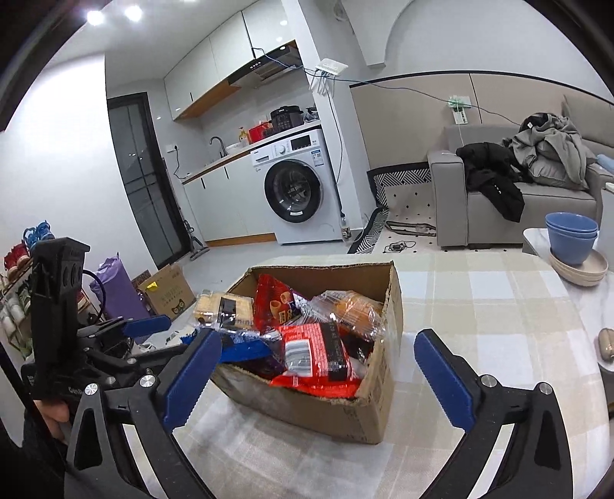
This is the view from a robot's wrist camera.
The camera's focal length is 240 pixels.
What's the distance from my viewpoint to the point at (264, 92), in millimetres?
Around 2018 millimetres.
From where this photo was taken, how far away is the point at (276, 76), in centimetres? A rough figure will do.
About 184 centimetres from the camera.
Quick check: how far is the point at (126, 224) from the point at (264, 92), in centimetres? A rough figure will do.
It's about 194 centimetres.
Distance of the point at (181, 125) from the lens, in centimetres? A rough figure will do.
It's 226 centimetres away.
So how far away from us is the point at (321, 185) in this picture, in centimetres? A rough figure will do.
Estimated at 179 centimetres.
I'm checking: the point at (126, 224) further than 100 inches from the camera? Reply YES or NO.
NO
